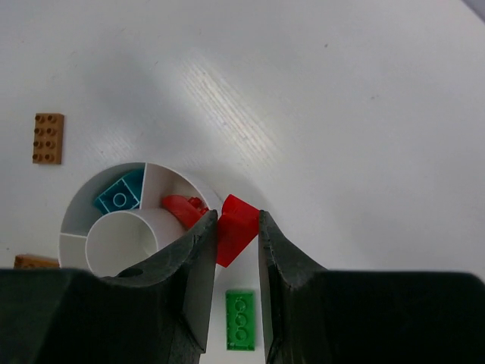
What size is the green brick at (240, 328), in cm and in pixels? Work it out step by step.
True size ≈ 6.8 cm
Edges: (240, 290), (240, 349)
Size in the image = 349 - 290 = 59 px
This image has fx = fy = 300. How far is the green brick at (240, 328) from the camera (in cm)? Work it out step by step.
Distance = focal length × true size / size in the image = 300 × 6.8 / 59 = 34.6 cm
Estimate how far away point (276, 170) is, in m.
0.344
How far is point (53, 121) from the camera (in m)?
0.364
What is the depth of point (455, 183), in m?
0.324
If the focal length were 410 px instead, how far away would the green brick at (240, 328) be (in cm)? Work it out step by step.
Distance = focal length × true size / size in the image = 410 × 6.8 / 59 = 47.3 cm
